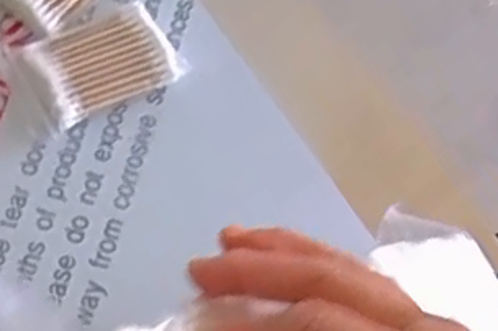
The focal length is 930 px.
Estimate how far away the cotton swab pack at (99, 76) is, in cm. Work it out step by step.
Edge pixels: (21, 97), (168, 38)
True span ≈ 9.0 cm
Span in pixels = √((168 − 21)² + (97 − 38)²) = 158 px
Depth = focal length × true span ÷ span in pixels = 930 × 9.0 ÷ 158 = 53.0 cm
